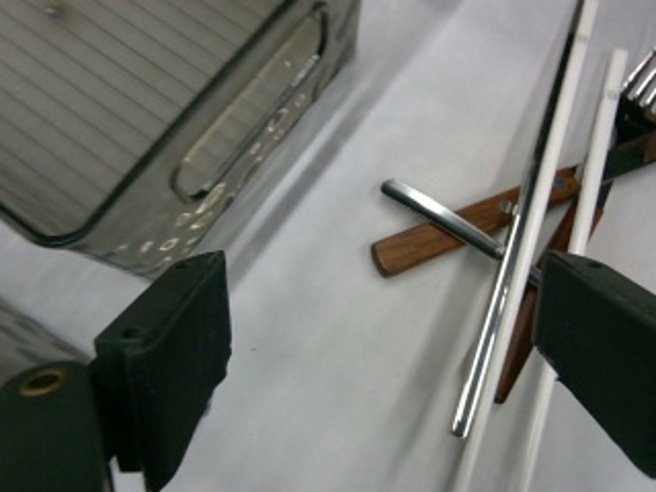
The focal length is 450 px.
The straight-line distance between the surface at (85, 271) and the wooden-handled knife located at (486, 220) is 17.4 centimeters.
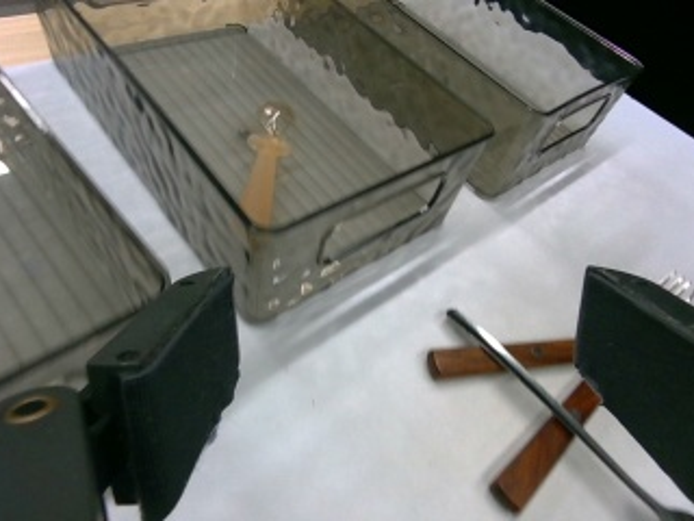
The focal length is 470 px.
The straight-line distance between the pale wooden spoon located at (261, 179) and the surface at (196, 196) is 6.8 centimeters.
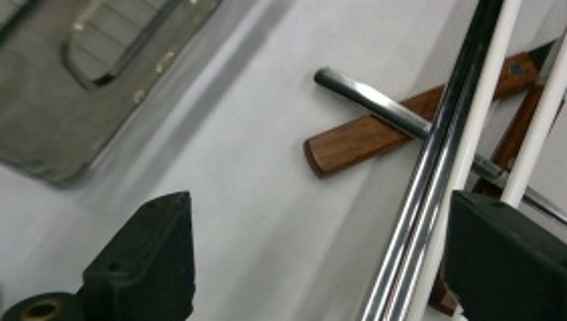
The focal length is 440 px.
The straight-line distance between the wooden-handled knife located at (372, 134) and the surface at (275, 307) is 7.4 centimeters.
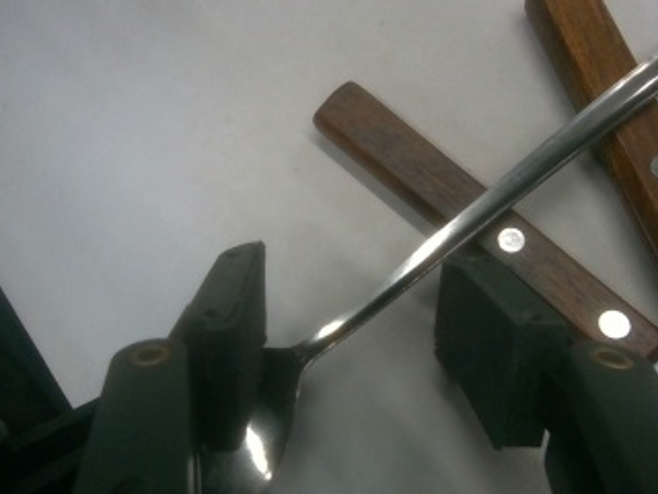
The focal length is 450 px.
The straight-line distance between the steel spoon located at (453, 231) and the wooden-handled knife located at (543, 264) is 2.3 centimeters.
